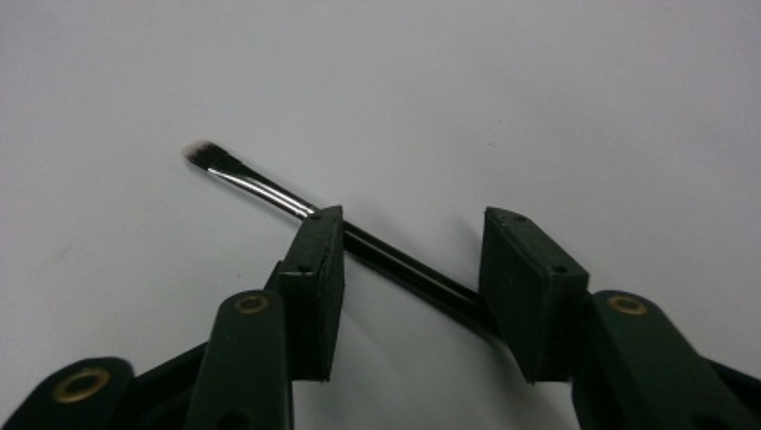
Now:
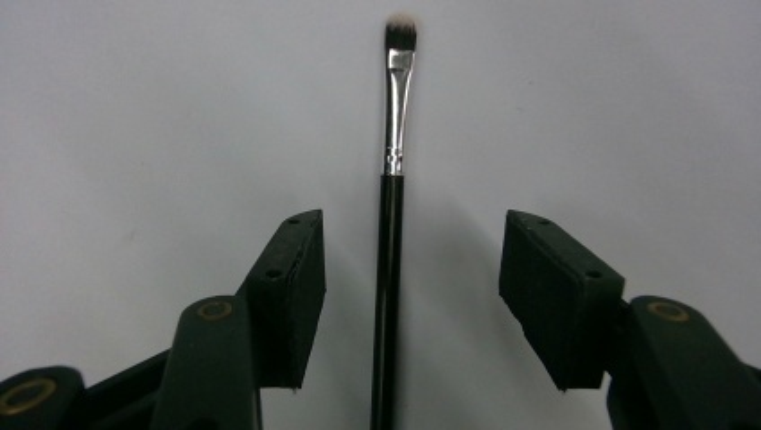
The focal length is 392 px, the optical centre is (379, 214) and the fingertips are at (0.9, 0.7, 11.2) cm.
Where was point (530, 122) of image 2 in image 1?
[499, 155]
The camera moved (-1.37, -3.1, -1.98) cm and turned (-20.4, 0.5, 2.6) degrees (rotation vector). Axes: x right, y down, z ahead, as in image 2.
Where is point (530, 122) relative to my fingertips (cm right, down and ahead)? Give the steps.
Same point in image 1: (499, 155)
Lens distortion: small
With the camera's turn undone = (499, 155) rotated by (20.4, -0.5, -2.6) degrees = (504, -9)
Shift in y = -9 − 122 = -131 px
Pixels from centre = -9 − 214 = -223 px
Depth = (focal length × move down − pixels from centre × move ahead) / shift = (392 × (-3.1) − (-223) × (-1.98)) / (-131) = (-1215.2 − 441.54) / (-131) = -1656.74 / (-131) = 12.6 cm
Right of the camera = (x − centre x) × depth / focal length = (530 − 379) × 12.6 / 392 = 4.9 cm
Down from the camera = (y − centre y) × depth / focal length = (122 − 214) × 12.6 / 392 = -3.0 cm
Offset = (right, down, depth) − fingertips = (4.9, -3.0, 12.6) − (0.9, 0.7, 11.2) = (4.0, -3.7, 1.4) cm
Is that point where the fingertips would close? no
